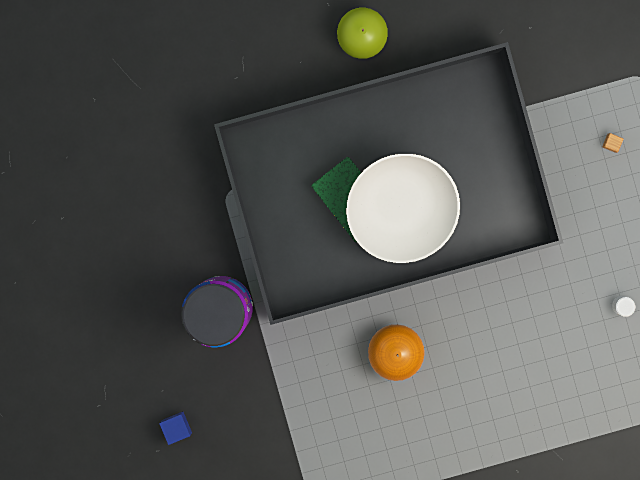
Let me know whether the bowl at pixel <403, 208> exceeds 0.06 metres in width.
=> yes
How much distance lies between the jar at pixel <216, 311> and the cylinder at pixel <623, 306>, point to point? Round it.
=> 0.5 metres
